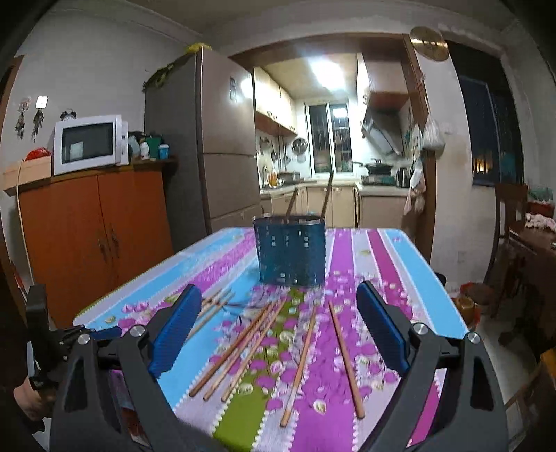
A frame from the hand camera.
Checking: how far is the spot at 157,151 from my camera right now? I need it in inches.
roughly 38 inches
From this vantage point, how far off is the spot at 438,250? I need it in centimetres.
roughly 129 centimetres
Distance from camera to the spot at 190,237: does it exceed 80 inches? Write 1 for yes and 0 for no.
0
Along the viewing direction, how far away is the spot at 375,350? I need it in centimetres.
roughly 24 centimetres
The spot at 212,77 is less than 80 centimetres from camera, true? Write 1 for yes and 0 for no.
0
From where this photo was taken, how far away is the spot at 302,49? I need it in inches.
roughly 51 inches
